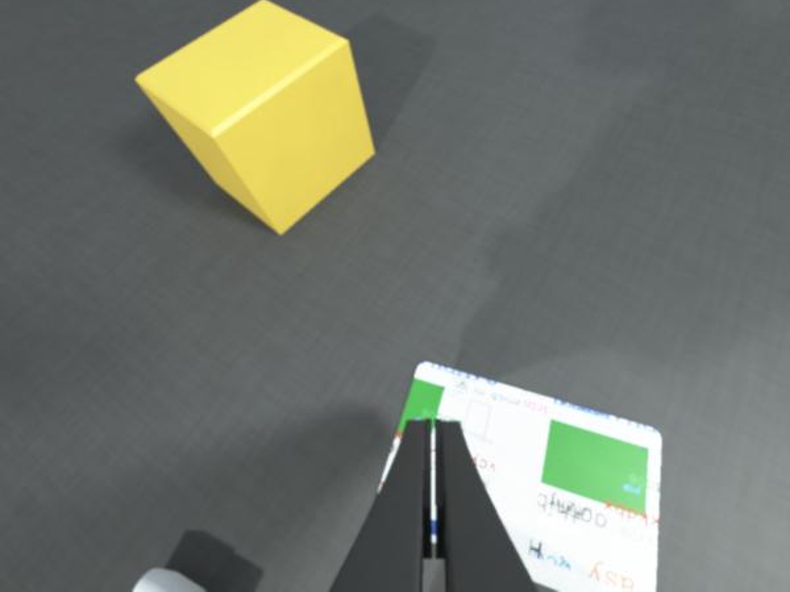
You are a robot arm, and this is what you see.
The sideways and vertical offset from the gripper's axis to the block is 60 millimetres left and 100 millimetres up.
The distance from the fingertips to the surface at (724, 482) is 96 millimetres.
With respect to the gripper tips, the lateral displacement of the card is 40 millimetres right.
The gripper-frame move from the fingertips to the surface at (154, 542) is 91 millimetres left, 43 millimetres down and 6 millimetres forward.
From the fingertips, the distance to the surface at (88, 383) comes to 142 millimetres.
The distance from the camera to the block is 139 millimetres.
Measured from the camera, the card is 129 millimetres away.
